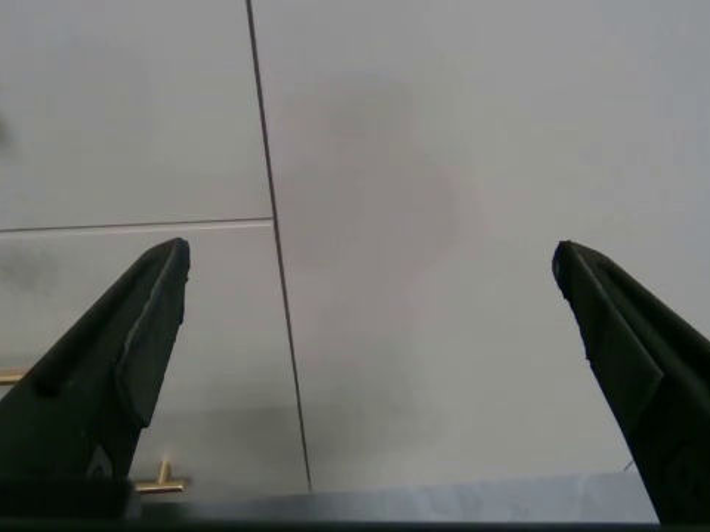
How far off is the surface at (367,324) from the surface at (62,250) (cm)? Approx. 23.3 centimeters
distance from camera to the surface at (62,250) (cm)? Approx. 31.0 centimeters
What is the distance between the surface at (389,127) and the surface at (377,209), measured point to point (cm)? Approx. 5.9 centimeters
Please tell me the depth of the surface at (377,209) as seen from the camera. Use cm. Approx. 31.8 centimeters
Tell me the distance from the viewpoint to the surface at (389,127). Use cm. Approx. 27.5 centimeters
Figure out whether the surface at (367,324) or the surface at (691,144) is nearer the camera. The surface at (691,144)
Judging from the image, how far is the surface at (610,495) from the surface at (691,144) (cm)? Approx. 61.4 centimeters
